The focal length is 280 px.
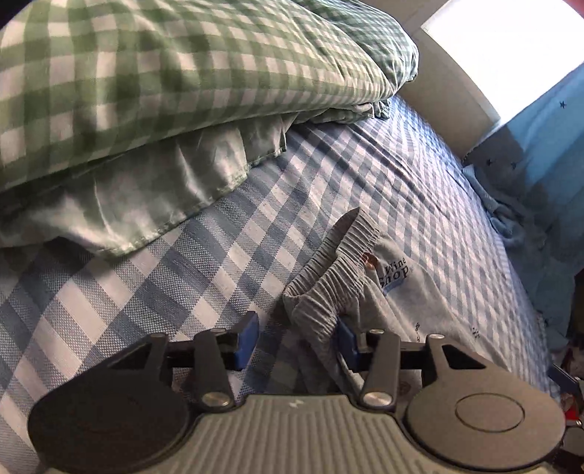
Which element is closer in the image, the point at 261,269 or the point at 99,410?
the point at 99,410

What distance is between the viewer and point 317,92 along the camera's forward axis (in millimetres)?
211

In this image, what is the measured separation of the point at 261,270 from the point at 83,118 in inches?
5.60

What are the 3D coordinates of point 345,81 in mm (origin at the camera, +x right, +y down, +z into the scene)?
(54, -160, 247)

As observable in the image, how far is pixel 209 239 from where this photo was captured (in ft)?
0.554

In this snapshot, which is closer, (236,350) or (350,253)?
(236,350)

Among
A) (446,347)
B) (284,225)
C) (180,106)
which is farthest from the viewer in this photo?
(284,225)

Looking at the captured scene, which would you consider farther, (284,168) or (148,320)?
(284,168)

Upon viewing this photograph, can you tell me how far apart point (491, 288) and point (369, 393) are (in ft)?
1.823

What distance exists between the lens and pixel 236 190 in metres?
0.206

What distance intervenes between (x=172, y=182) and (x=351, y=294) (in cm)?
13.1

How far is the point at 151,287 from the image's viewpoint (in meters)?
0.135

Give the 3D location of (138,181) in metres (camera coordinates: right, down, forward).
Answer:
(-0.090, -0.033, 0.141)

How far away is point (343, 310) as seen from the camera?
161 mm

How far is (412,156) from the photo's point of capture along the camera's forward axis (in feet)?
1.688

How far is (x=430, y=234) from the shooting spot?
1.241 ft

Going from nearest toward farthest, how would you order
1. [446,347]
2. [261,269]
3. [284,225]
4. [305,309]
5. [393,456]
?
1. [393,456]
2. [446,347]
3. [305,309]
4. [261,269]
5. [284,225]

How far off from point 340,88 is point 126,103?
0.208 m

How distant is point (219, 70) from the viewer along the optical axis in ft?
0.414

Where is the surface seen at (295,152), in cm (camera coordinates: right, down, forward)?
(0.3, -8.9, 28.2)

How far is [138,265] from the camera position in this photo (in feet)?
0.451

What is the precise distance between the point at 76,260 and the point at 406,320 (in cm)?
24.3

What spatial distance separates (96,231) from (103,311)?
41mm
